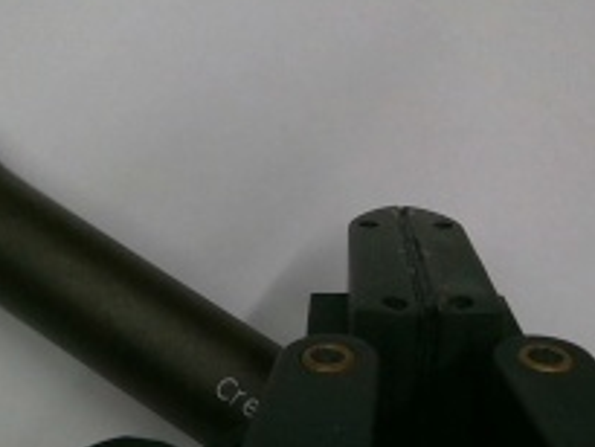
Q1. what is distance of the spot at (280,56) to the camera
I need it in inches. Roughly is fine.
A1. 5

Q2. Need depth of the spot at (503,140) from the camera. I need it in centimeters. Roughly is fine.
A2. 13

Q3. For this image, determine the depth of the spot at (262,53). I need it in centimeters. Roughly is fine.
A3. 14

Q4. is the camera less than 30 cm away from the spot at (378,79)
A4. yes

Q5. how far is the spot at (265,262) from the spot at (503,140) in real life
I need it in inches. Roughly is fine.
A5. 2

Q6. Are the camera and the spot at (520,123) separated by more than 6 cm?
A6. yes

